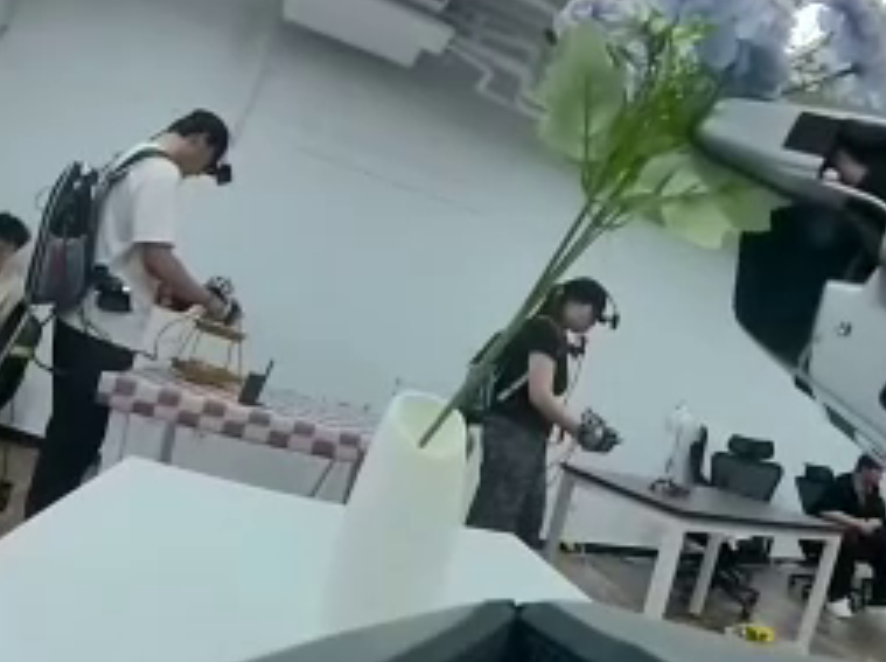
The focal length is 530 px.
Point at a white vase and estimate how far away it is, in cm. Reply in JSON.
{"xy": [407, 502], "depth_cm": 29.7}
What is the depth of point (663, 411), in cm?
407.2
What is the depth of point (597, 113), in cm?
24.3
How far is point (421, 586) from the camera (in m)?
0.296
